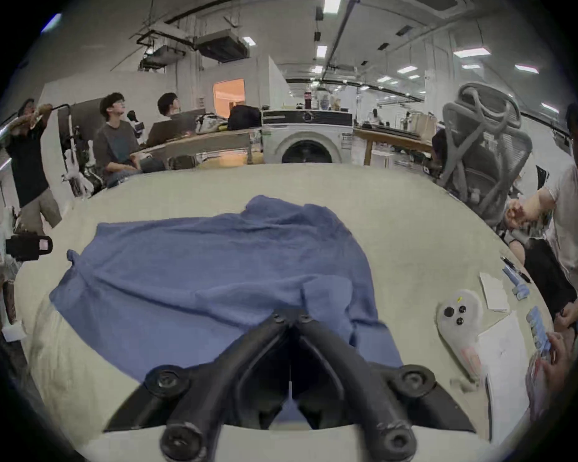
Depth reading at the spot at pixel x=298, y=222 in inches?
12.4 inches
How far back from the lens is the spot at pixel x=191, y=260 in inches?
10.2 inches
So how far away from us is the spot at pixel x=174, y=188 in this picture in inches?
23.5 inches
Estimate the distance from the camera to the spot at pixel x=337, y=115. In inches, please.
36.9 inches
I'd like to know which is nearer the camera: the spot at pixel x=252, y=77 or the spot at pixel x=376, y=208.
the spot at pixel x=376, y=208
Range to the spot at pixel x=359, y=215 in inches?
15.6 inches
